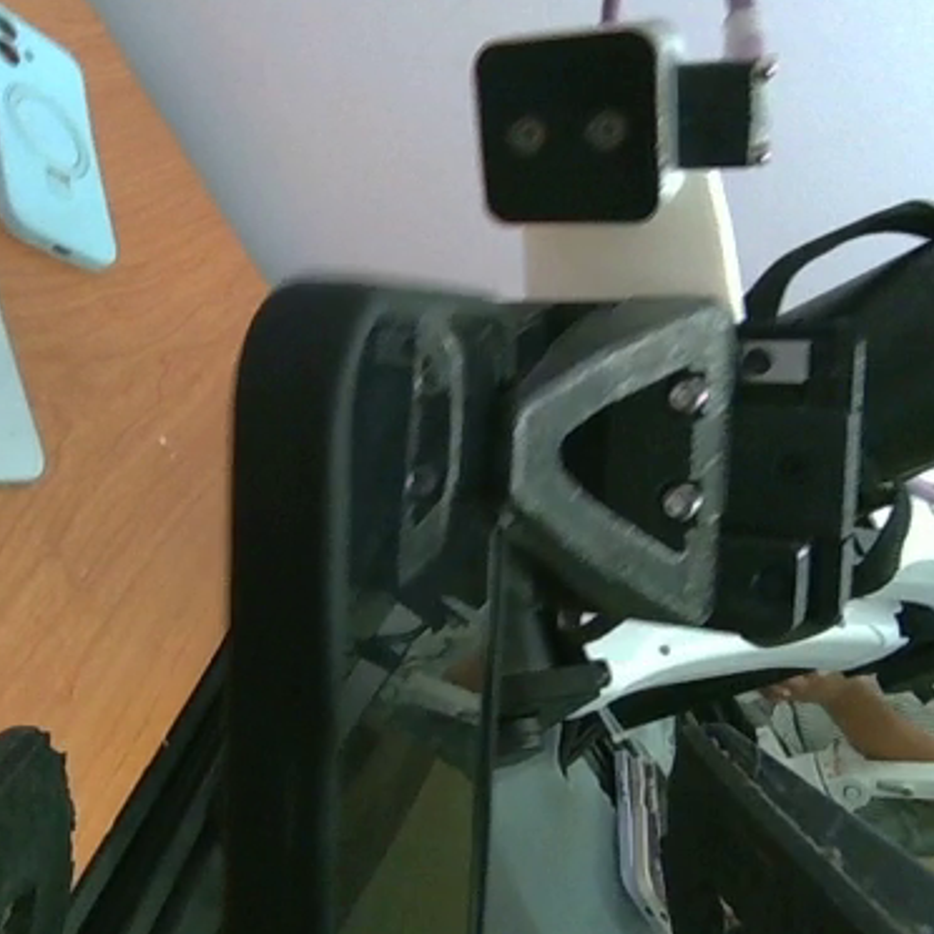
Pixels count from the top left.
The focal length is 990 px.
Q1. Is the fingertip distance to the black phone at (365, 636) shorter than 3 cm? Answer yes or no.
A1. yes

